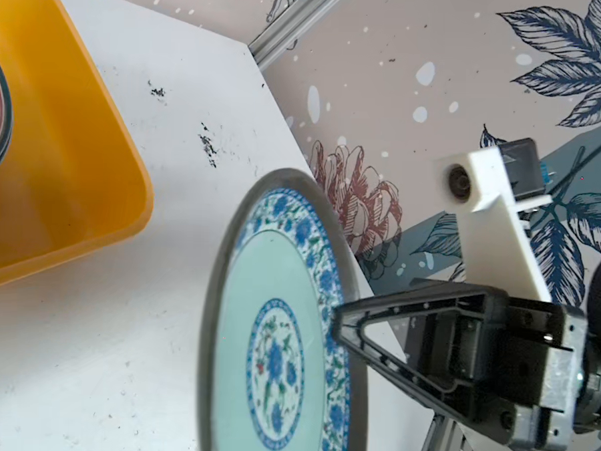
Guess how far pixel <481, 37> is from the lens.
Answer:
roughly 752 mm
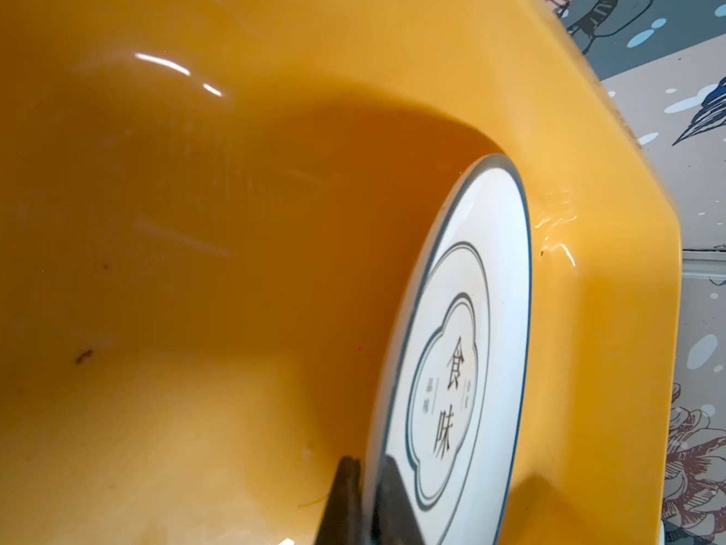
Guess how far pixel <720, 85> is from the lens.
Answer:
roughly 274 mm
